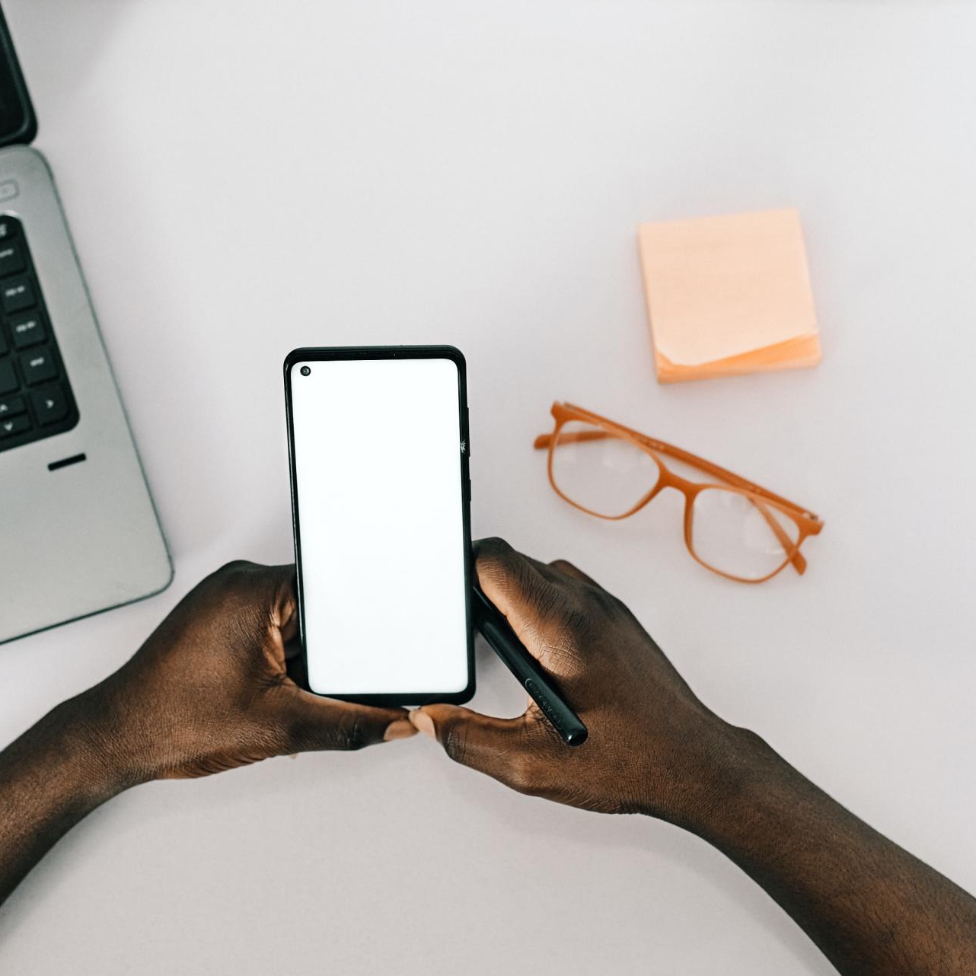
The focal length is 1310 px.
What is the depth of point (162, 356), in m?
0.623
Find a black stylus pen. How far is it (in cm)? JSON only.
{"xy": [525, 669], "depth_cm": 53.8}
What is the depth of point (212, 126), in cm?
63.4
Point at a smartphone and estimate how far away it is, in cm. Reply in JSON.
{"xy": [382, 522], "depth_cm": 53.6}
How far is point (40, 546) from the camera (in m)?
0.590
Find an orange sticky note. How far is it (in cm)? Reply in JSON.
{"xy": [728, 295], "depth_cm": 61.3}
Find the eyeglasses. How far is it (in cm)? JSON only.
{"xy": [708, 511], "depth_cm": 61.5}
